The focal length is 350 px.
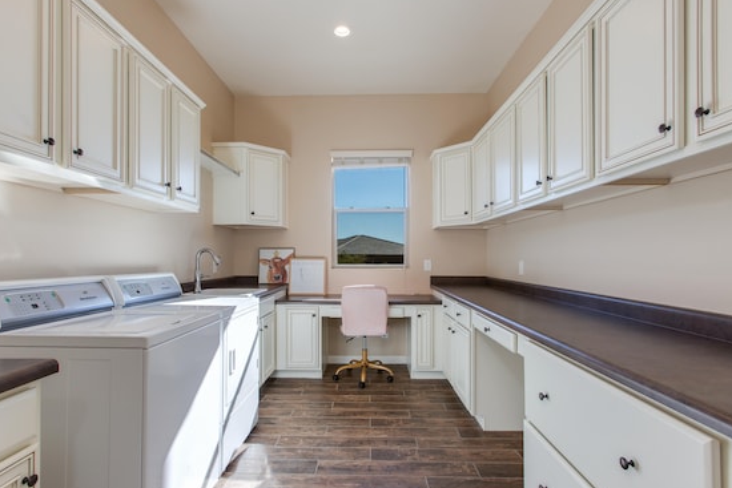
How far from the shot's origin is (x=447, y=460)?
201 cm

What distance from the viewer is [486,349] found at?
7.92 feet

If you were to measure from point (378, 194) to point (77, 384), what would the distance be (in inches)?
126

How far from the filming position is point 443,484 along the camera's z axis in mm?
1804

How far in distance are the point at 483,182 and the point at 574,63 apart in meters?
1.41

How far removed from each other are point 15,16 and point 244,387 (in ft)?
6.60

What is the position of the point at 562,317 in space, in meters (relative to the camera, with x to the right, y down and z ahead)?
(0.97, 0.36, 1.75)

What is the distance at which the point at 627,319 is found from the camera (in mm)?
1662

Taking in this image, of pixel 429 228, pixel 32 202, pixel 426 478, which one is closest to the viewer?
pixel 32 202

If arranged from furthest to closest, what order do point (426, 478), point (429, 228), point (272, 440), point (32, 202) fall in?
point (429, 228) → point (272, 440) → point (426, 478) → point (32, 202)

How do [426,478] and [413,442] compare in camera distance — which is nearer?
[426,478]

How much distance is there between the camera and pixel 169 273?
2336 mm

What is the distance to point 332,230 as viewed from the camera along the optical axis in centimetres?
388

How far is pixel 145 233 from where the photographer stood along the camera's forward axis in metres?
2.24

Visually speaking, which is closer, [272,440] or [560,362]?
[560,362]

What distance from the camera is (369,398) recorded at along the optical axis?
114 inches

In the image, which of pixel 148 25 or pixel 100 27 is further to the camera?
pixel 148 25

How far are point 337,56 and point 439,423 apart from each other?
10.3 ft

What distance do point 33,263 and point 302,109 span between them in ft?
9.76

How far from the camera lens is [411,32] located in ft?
9.30

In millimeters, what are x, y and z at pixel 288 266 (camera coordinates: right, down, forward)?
(-873, 253, 3823)

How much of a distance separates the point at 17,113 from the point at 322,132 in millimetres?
2946

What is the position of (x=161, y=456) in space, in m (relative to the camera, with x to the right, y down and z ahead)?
(-0.77, 0.80, 1.26)
